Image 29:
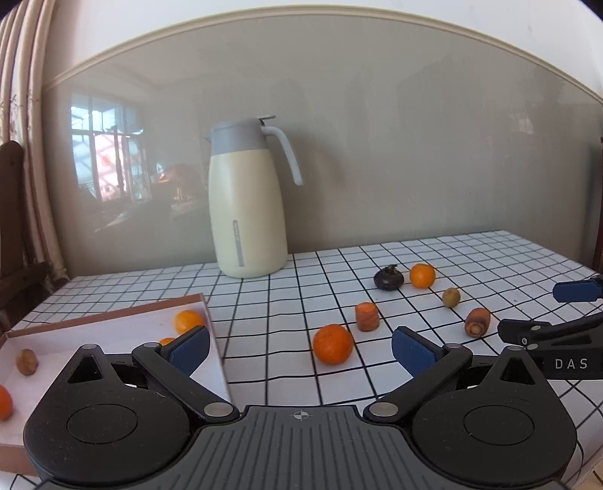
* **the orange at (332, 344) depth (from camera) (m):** 0.253
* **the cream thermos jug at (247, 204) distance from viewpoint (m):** 0.449
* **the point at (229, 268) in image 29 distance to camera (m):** 0.486
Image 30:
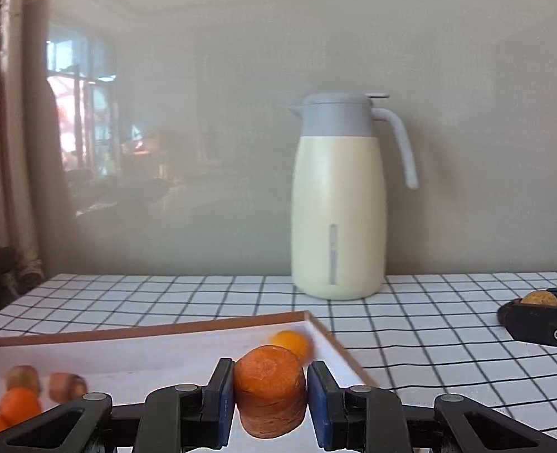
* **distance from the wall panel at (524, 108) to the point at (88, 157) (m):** 0.776
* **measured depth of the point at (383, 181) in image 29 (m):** 0.595
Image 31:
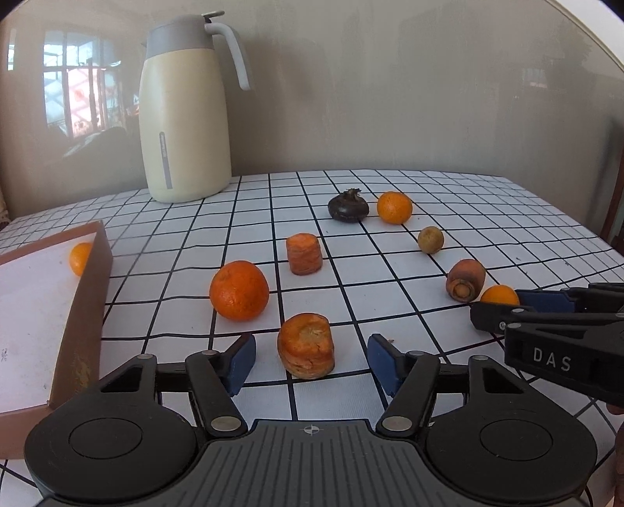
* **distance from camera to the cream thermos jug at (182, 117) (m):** 0.315
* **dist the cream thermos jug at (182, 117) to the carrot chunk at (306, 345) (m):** 0.333
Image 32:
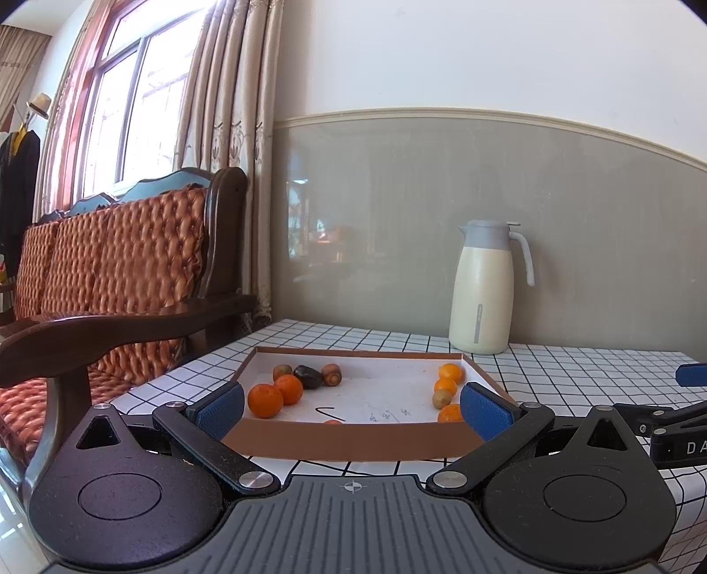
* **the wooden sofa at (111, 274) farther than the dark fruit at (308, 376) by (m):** 0.371
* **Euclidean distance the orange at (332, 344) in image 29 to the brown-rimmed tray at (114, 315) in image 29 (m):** 0.270
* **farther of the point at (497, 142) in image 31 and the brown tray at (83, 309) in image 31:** point at (497, 142) in image 31
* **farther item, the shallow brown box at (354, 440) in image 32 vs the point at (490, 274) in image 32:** point at (490, 274) in image 32
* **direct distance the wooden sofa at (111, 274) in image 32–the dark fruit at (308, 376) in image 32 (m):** 0.805
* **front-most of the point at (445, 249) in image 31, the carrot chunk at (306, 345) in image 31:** carrot chunk at (306, 345) in image 31
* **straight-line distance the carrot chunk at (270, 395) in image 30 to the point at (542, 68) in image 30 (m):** 0.760
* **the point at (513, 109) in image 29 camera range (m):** 0.544
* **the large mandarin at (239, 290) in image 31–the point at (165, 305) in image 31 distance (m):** 0.075
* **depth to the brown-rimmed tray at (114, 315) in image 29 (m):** 0.297
